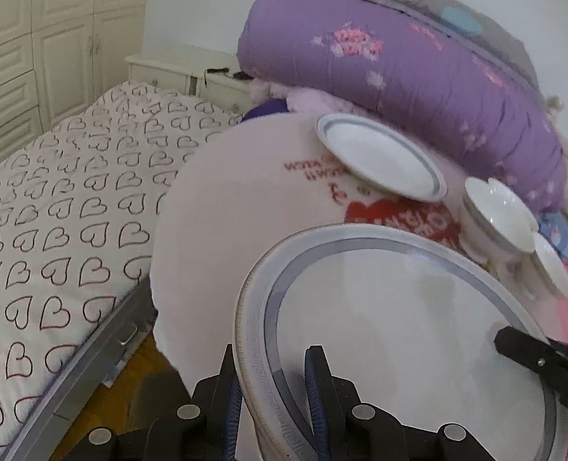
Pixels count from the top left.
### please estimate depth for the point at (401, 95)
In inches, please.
It's roughly 30.1 inches from the lens.

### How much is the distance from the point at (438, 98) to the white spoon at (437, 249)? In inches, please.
This image doesn't seem to have a white spoon in it.

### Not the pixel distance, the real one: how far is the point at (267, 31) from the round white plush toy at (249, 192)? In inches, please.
I can't tell, because I don't see any round white plush toy.

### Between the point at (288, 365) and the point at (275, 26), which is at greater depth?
Probably the point at (275, 26).

